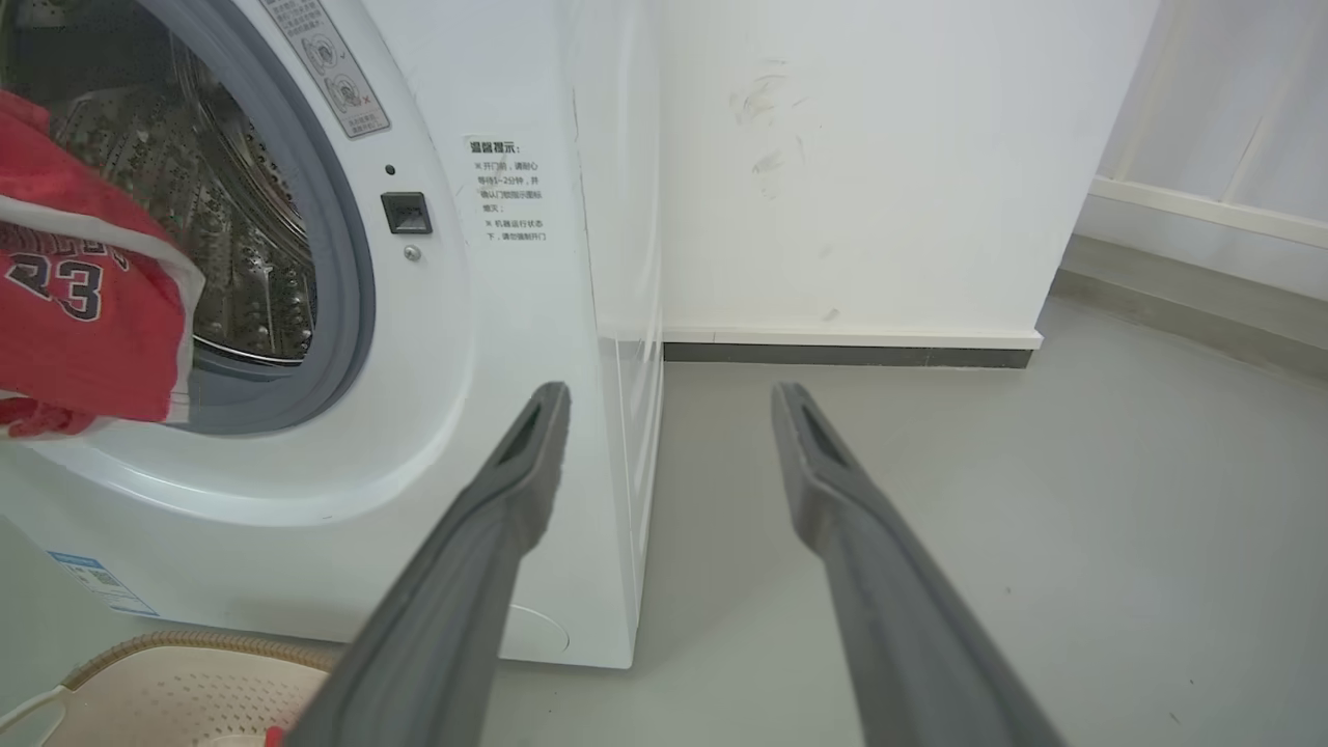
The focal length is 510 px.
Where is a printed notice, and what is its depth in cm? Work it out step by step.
Location: (509, 185)
Edge pixels: (501, 139), (518, 245)
Apparent size = sqrt((518 - 501)^2 + (245 - 139)^2) = 107 px
Real size ≈ 4.9 cm
Distance = focal length * real size / apparent size = 510 * 4.9 / 107 = 23.4 cm
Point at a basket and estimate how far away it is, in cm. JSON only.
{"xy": [182, 688], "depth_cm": 44.0}
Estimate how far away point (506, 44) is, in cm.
21.0
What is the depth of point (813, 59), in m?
0.717
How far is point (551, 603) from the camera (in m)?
0.451
